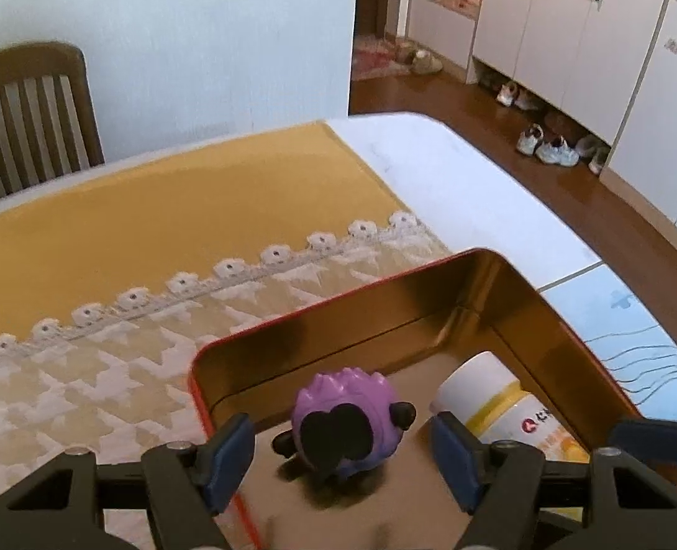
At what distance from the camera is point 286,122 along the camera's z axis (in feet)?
4.052

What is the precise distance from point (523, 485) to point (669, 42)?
193.1 centimetres

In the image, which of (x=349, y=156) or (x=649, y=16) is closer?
(x=349, y=156)

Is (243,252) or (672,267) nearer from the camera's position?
(243,252)

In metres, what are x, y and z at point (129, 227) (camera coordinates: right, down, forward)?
(-0.167, -0.040, 0.346)

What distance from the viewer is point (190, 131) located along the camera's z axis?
1.115m

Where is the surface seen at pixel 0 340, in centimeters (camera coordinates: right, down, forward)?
(-24.1, 4.1, 26.4)

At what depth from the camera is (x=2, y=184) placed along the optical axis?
2.898ft

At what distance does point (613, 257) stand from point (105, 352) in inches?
66.30

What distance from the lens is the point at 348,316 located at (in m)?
0.243

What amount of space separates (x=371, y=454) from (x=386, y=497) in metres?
0.052

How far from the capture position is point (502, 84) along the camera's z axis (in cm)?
232.0

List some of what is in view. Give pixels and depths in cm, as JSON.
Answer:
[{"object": "gold tin", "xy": [522, 301], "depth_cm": 24.7}, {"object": "spiky purple toy", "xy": [345, 430], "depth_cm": 18.6}]

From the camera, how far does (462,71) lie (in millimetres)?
2419

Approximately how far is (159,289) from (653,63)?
1.907 meters

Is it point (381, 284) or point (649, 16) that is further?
point (649, 16)

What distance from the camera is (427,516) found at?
21.2cm

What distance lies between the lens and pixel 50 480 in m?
0.076
